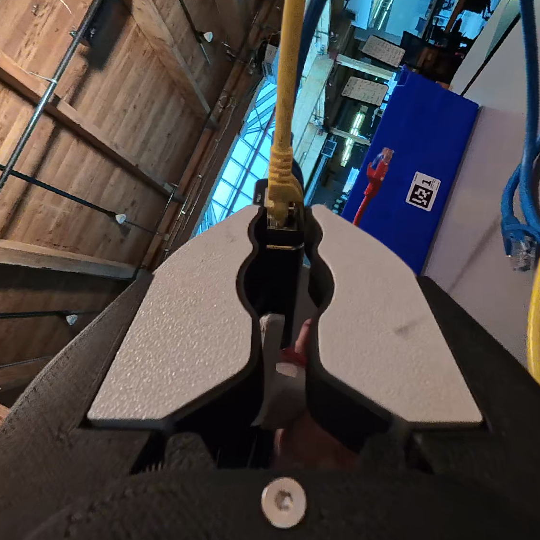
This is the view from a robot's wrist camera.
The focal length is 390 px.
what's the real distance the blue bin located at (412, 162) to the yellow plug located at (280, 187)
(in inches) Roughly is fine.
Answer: 14 inches
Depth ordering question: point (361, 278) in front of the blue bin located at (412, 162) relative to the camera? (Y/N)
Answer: Y
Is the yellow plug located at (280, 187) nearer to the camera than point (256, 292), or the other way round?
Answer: the yellow plug located at (280, 187)
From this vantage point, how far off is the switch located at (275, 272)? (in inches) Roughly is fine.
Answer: 6 inches
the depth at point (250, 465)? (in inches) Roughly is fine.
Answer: 8 inches
